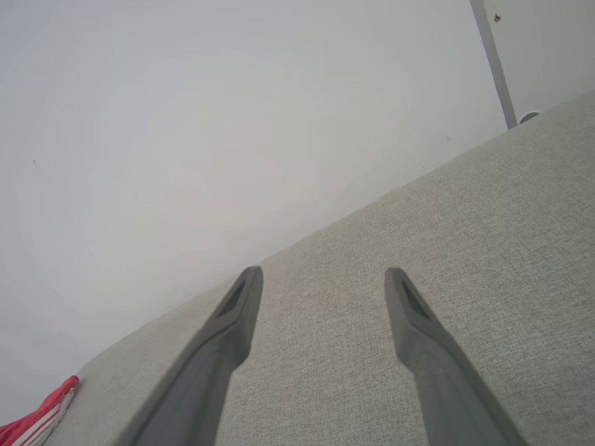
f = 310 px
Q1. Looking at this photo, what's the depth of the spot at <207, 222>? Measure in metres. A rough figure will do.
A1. 0.63 metres.

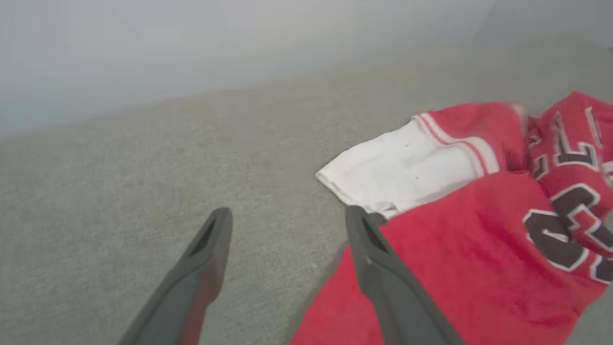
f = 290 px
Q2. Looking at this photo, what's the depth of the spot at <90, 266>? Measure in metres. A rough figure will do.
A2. 0.19 metres.

